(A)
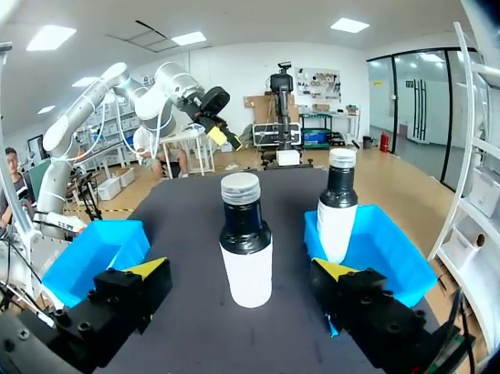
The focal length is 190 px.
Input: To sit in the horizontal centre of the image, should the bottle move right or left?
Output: left
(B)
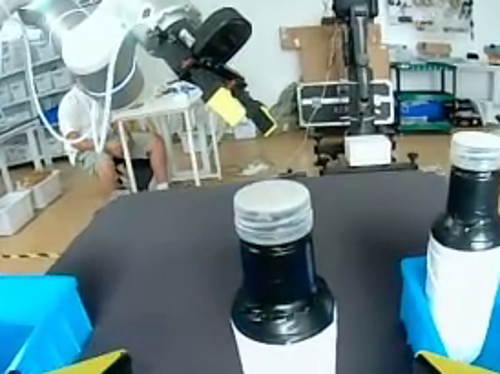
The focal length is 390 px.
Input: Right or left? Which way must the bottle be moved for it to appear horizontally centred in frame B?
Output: left
